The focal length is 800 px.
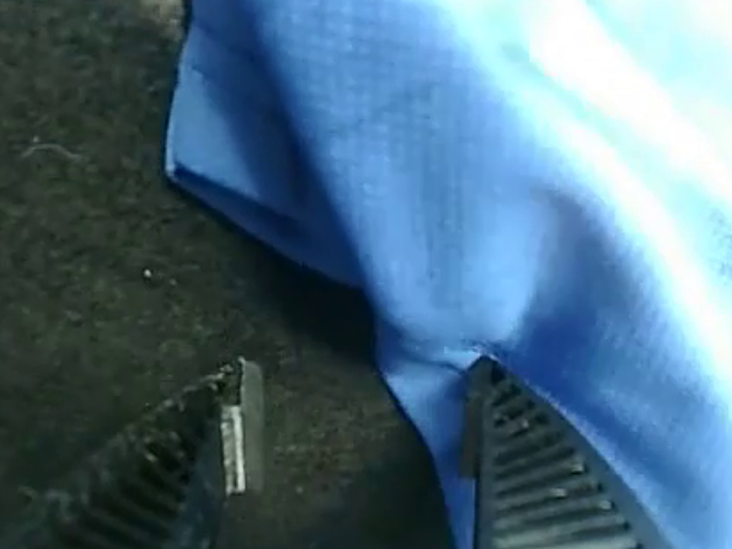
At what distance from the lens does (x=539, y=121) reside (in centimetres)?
12.6

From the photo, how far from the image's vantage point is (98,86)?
0.119 m

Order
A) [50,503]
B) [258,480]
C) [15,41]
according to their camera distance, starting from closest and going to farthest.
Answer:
[50,503]
[15,41]
[258,480]

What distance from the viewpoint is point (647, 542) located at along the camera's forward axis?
0.094 metres

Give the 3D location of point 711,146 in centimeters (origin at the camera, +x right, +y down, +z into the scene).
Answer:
(5.6, -2.1, 13.7)

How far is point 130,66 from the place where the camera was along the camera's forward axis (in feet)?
0.391

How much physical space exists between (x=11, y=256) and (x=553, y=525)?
0.088m

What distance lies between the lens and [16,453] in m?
0.133

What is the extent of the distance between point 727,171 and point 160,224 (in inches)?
3.65

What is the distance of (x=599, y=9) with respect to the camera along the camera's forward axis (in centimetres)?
12.8

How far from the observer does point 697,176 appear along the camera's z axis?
0.136m

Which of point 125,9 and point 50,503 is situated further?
point 125,9

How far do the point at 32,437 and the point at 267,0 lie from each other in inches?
3.20

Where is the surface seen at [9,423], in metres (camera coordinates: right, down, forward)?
(-0.060, 0.025, 0.132)

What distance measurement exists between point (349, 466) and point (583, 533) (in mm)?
58

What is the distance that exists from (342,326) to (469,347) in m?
0.022

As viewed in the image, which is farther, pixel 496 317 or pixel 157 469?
pixel 496 317

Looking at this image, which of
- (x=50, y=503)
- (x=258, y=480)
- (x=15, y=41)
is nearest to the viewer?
(x=50, y=503)

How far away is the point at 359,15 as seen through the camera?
11.6cm

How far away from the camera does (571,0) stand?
0.414 ft

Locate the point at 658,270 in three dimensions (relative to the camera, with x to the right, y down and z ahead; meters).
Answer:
(0.044, -0.001, 0.128)

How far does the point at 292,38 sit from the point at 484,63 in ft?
0.095
